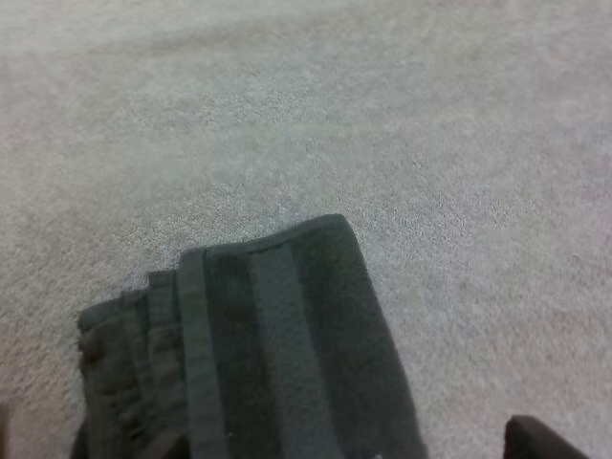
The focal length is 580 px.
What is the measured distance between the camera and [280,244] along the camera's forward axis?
35.3cm

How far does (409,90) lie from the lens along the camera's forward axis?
16.16 inches

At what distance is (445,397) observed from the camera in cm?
32.2

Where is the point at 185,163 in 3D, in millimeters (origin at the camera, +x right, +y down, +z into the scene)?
(-92, -52, 400)

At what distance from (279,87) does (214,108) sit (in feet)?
0.161

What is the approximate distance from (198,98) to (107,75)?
0.070 metres

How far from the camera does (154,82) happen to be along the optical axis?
1.387 ft

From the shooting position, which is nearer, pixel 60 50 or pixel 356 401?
pixel 356 401

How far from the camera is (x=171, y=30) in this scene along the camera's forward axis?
443 millimetres

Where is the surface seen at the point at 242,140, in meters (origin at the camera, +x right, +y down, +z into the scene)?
(-0.054, -0.069, 0.407)

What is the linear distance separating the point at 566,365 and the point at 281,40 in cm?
29.7

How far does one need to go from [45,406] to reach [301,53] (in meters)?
0.293

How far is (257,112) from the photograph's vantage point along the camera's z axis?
0.415 metres

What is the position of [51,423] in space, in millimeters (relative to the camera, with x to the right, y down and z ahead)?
(-157, 108, 343)

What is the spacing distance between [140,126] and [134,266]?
10.2 centimetres

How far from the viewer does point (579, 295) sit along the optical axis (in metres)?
0.349

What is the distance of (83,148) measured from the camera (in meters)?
0.402

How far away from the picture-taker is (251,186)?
395 millimetres

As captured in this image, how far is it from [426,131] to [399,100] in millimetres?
33

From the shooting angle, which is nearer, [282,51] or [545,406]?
[545,406]
